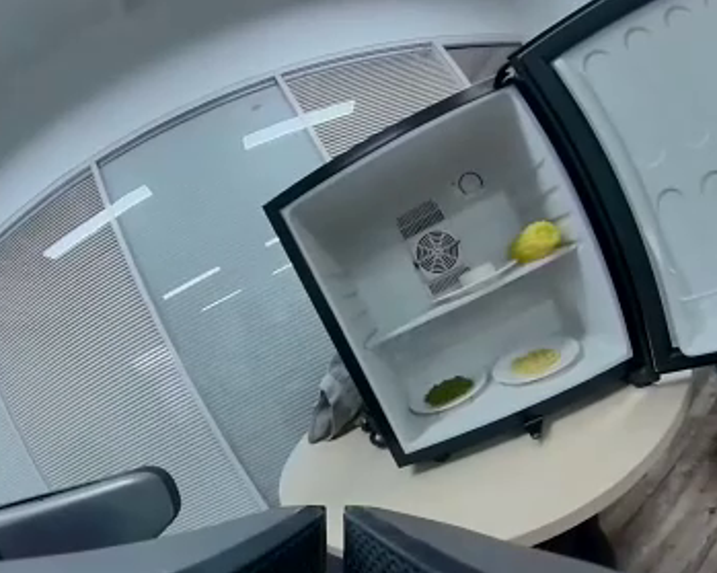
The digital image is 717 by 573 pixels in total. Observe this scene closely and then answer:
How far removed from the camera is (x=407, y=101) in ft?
5.98

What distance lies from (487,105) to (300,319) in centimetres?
120.6

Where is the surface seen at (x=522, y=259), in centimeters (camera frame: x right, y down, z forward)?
(26.4, -5.0, 48.4)

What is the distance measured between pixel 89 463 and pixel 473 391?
184.7 cm

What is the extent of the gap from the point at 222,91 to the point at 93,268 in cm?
118.3

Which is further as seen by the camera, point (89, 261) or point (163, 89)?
point (163, 89)

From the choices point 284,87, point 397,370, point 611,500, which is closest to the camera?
point 611,500

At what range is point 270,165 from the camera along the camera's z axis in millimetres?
1580

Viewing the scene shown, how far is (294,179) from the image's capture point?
159.0 centimetres

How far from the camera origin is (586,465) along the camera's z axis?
282mm

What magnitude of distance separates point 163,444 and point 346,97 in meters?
2.12

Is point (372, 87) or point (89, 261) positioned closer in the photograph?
point (89, 261)

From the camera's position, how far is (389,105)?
5.878 feet

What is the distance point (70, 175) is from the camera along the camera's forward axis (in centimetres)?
132.1

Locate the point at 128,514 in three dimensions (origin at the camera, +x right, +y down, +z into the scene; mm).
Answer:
(-74, 70, 66)

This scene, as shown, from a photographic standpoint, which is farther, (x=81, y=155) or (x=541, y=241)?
(x=81, y=155)

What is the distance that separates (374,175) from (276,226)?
170 millimetres

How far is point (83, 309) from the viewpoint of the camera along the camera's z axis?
1.25 meters

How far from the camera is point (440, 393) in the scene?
544mm

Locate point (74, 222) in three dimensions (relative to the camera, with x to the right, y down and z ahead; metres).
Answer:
(-1.493, -0.423, 1.319)

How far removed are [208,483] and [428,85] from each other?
261.5 cm

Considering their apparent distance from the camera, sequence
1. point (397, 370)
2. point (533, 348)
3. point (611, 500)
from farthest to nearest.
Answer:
point (397, 370)
point (533, 348)
point (611, 500)

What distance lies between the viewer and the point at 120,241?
1.35 metres
